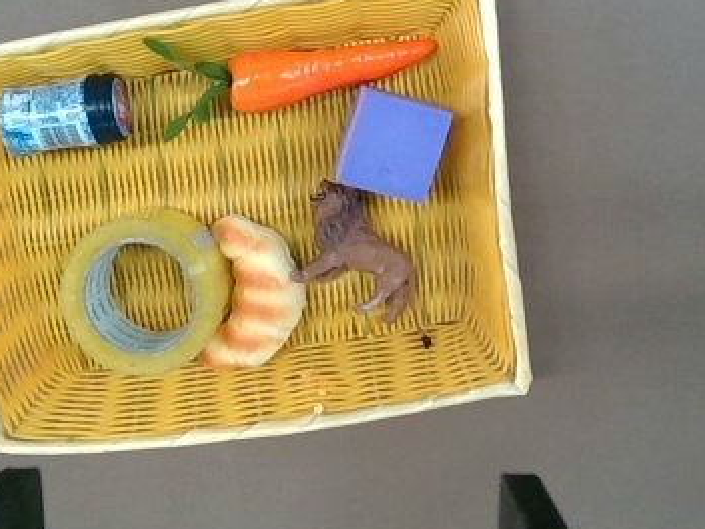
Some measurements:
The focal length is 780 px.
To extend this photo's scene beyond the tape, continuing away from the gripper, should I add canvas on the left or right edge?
left
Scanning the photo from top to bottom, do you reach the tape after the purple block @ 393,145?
yes
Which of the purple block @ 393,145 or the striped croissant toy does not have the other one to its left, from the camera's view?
the striped croissant toy
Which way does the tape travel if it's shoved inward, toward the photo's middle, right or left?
right
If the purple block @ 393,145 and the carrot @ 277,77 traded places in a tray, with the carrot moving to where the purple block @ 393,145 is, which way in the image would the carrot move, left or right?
right
